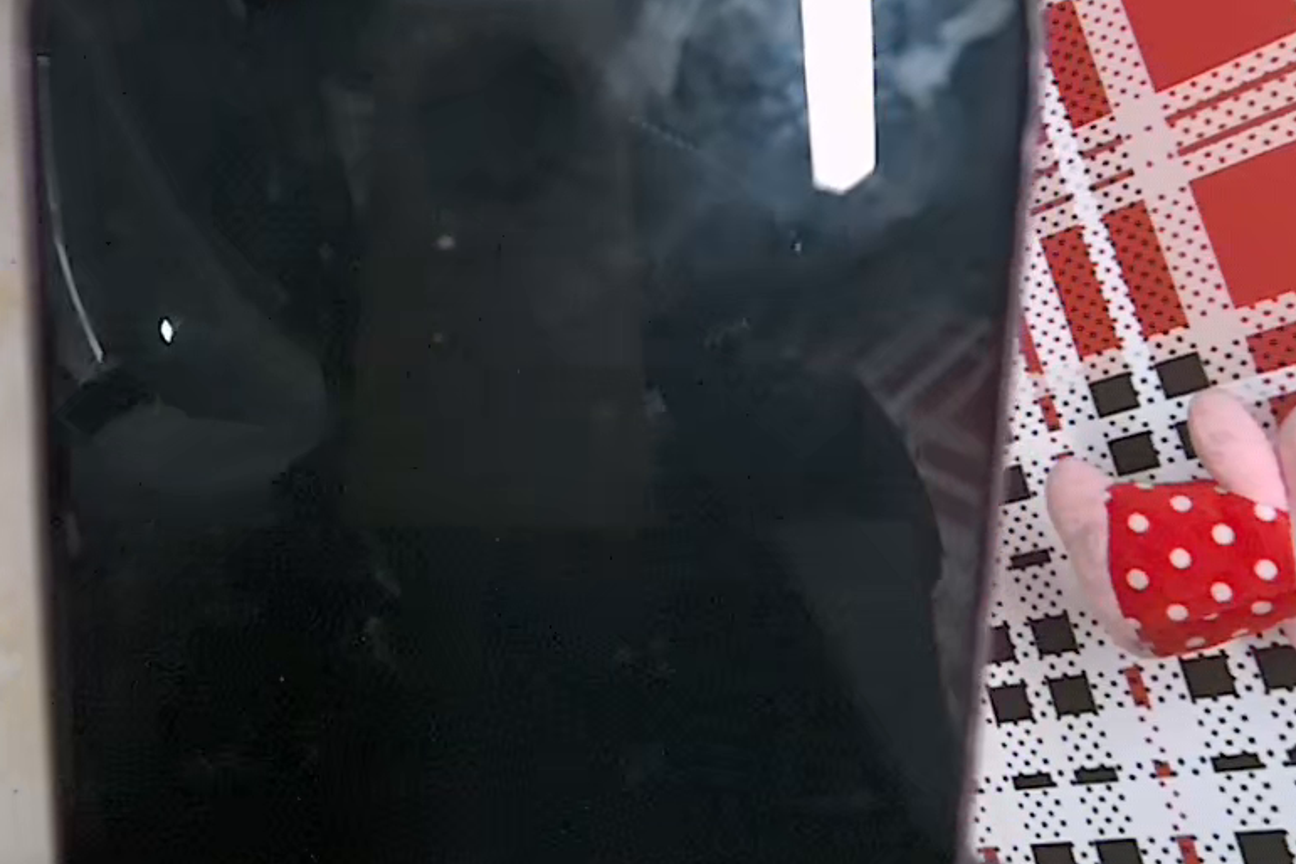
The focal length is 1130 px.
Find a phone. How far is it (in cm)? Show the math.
Location: (532, 214)
Endpoints: (46, 603), (979, 599)
Size in the image = √((979 - 46)² + (603 - 599)²) = 933 px
True size ≈ 7.1 cm
Distance from the camera = focal length × true size / size in the image = 1130 × 7.1 / 933 = 8.6 cm
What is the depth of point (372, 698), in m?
0.089
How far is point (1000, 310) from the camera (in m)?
0.083
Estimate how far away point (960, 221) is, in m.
0.082
